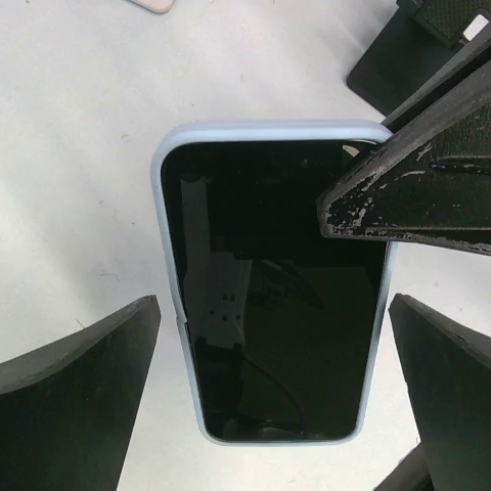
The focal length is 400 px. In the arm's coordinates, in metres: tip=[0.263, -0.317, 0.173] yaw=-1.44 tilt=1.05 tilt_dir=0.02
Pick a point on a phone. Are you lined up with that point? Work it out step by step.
Phone: pixel (280, 302)
Going straight down, the gripper lands at: (273, 296)
Offset right in the image ≈ 0.001 m
Offset up in the image ≈ -0.002 m
Image right, in the arm's axes = (cos(yaw), sin(yaw)) = (cos(-1.44), sin(-1.44)) = (0.130, -0.991)
Image up, in the arm's axes = (-sin(yaw), cos(yaw)) = (0.991, 0.130)
Move = offset right · image right + offset up · image up = 0.001 · (0.130, -0.991) + (-0.002) · (0.991, 0.130) = (-0.002, -0.001) m
Goal = tip + move = (0.263, -0.317) + (-0.002, -0.001) = (0.261, -0.318) m
Distance to move = √((-0.002)² + (-0.001)²) = 0.002 m
Lined up (within 0.02 m)? 0.002 < 0.02, so yes
